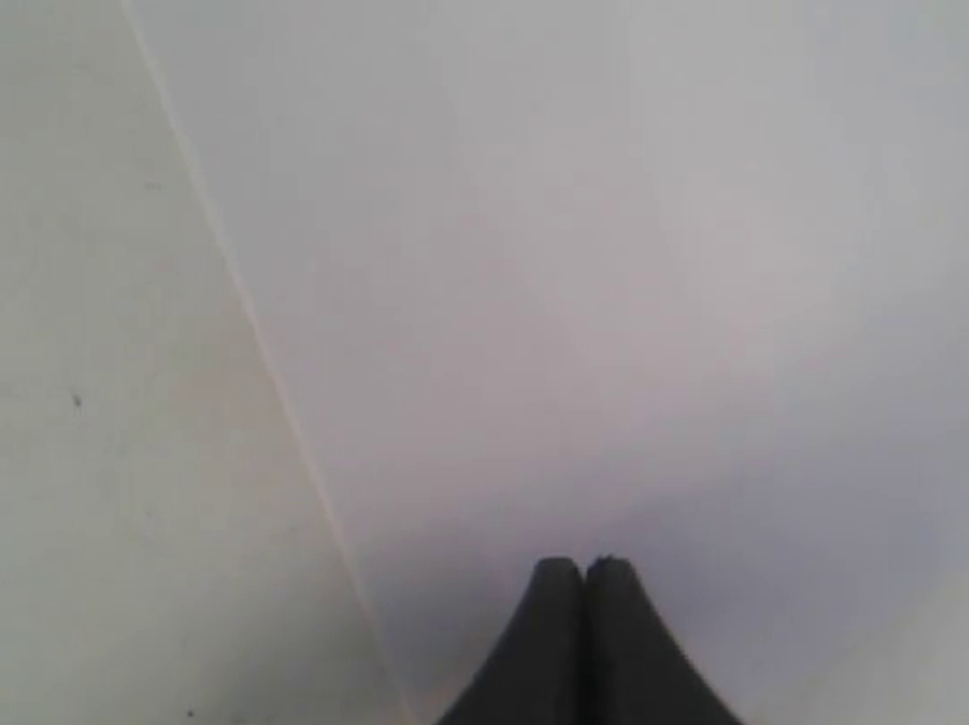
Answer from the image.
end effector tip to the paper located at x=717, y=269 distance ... 0.06 m
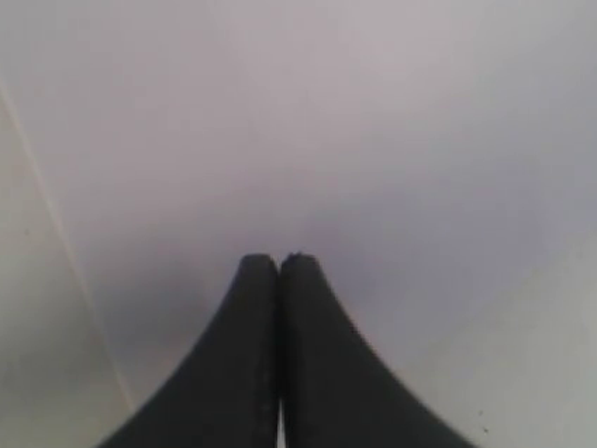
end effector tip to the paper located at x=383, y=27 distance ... 0.07 m
